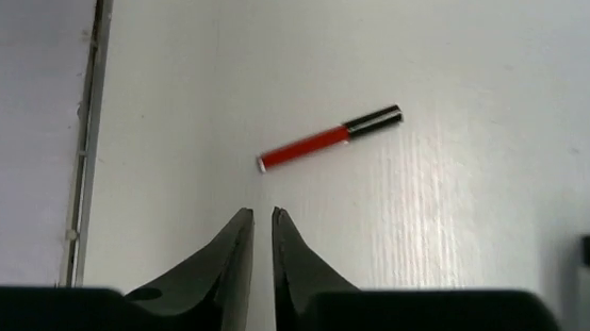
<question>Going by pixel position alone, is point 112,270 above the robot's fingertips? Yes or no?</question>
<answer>No</answer>
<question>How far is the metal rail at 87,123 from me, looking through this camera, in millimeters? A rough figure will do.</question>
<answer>Approximately 325 millimetres</answer>
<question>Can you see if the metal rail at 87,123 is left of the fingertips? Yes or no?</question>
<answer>Yes</answer>
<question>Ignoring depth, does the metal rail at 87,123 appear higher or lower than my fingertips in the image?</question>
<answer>Higher</answer>
